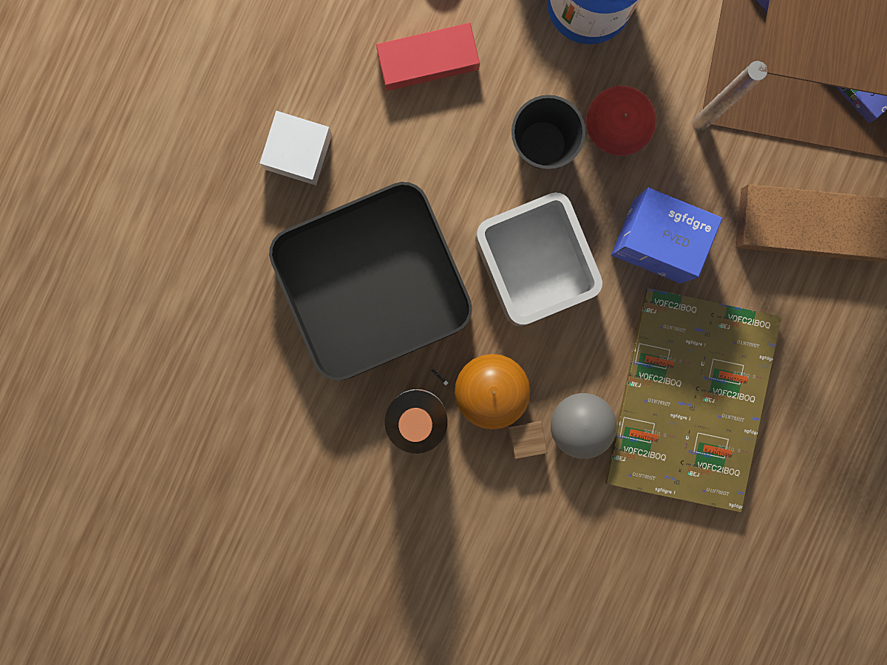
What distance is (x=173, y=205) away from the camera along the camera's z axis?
1795 mm

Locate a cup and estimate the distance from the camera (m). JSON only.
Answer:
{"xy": [548, 131], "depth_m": 1.796}

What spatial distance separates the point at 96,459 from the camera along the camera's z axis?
1789 millimetres

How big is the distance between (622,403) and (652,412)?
0.104 ft

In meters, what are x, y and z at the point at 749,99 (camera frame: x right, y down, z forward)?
(0.315, -0.241, 1.797)

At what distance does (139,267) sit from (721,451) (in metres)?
0.626

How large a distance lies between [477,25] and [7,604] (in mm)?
767

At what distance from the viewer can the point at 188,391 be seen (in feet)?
5.876

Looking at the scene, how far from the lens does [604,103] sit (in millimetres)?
1743

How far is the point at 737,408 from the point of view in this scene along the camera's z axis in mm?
1775

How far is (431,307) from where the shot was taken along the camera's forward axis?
1.792 metres

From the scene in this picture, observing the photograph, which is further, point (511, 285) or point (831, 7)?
point (511, 285)

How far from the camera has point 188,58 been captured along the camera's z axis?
179.8 centimetres

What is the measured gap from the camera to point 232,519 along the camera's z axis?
1.788m

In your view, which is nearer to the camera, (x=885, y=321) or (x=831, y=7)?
(x=831, y=7)

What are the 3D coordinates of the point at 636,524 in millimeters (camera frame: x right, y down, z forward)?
(199, 198, 1792)

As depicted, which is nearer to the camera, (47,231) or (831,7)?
(831,7)

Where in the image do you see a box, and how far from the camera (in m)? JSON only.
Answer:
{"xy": [667, 236], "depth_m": 1.674}

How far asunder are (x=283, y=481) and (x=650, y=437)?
37.9 cm
